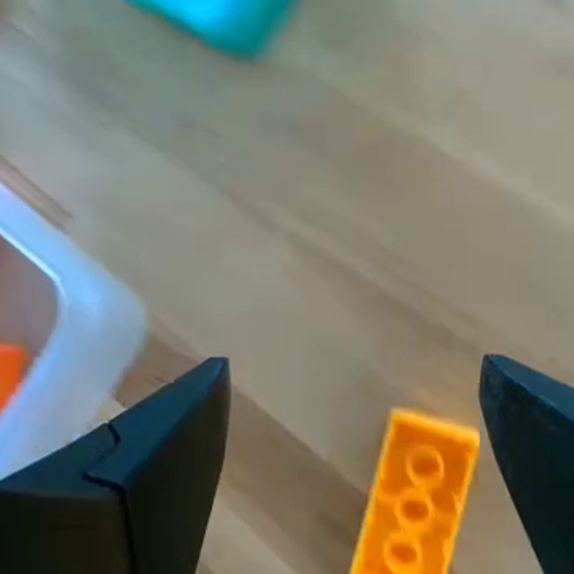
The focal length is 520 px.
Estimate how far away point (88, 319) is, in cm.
19.3
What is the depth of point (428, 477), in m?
0.18
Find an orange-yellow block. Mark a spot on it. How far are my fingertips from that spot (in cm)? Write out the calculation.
Where the fingertips would meet: at (360, 377), depth ≈ 10.9 cm
Orange-yellow block: at (418, 488), depth ≈ 18.5 cm
Forward = object depth - fingertip depth = 18.5 - 10.9 = 7.6 cm
Right of the fingertips ≈ 2.8 cm
Down from the fingertips ≈ 5.3 cm
Distance = √(forward² + right² + down²) = √(7.6² + 2.8² + 5.3²) = 9.7 cm
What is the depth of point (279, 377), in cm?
22.5
